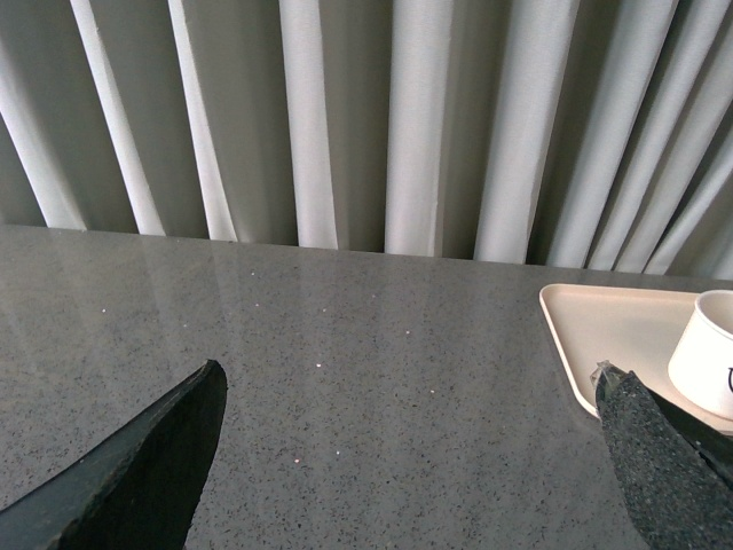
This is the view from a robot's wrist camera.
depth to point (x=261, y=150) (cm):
63.5
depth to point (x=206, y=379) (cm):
9.0
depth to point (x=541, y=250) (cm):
66.9
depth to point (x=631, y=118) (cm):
51.1
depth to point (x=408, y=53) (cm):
50.8
